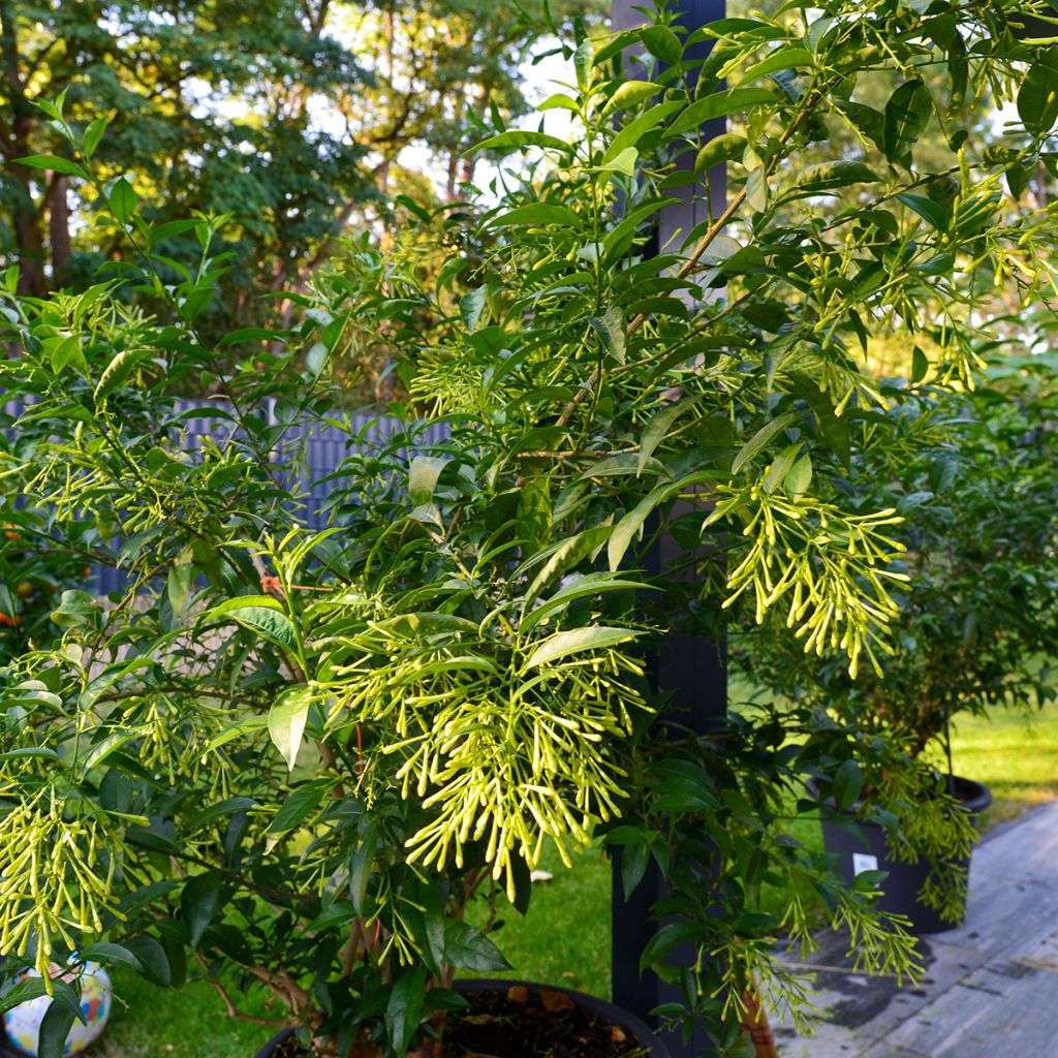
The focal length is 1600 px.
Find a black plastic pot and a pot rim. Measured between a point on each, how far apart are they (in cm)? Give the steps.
Black plastic pot: at (900, 873), depth ≈ 315.2 cm
Pot rim: at (968, 802), depth ≈ 330.4 cm
Offset across the image ≈ 20.9 cm
Depth offset = 330.4 − 315.2 = 15.2 cm
Distance = √(offset across the image² + depth offset²) = √(20.9² + 15.2²) = 25.8 cm
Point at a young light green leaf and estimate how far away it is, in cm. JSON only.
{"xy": [577, 644], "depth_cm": 150.4}
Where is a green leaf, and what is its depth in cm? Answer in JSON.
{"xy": [578, 592], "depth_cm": 152.1}
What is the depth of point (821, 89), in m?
1.595
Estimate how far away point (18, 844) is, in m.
1.565
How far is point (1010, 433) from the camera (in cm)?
318.2
